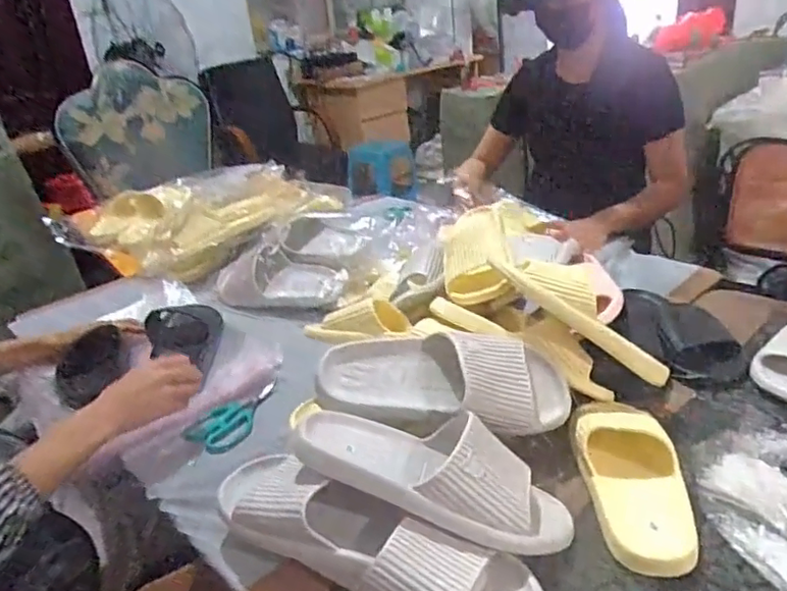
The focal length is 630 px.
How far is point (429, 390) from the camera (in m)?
0.662
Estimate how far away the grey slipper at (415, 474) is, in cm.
62.0
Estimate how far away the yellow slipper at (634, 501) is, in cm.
66.9
